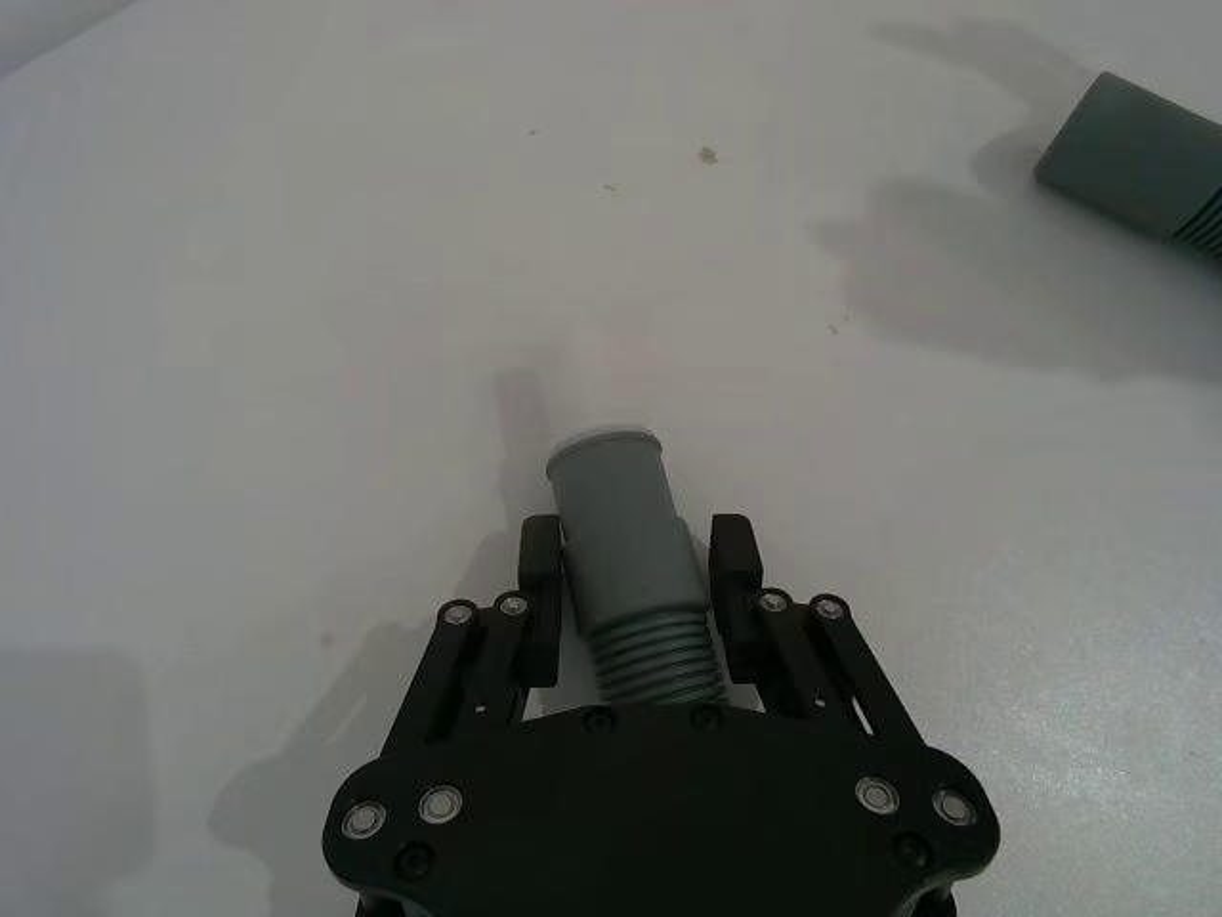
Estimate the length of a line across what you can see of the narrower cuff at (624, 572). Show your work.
Real size ≈ 2.6 cm
Endpoints: (572, 583), (696, 558)
Size in pixels = sqrt((696 - 572)^2 + (583 - 558)^2) = 126 px
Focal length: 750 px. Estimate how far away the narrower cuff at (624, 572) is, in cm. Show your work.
Distance from the camera = focal length * real size / size in pixels = 750 * 2.6 / 126 = 15.5 cm
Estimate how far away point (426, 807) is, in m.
0.095
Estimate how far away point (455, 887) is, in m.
0.087
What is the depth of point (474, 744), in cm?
10.3
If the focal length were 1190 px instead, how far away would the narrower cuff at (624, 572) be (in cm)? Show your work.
Distance from the camera = focal length * real size / size in pixels = 1190 * 2.6 / 126 = 24.6 cm
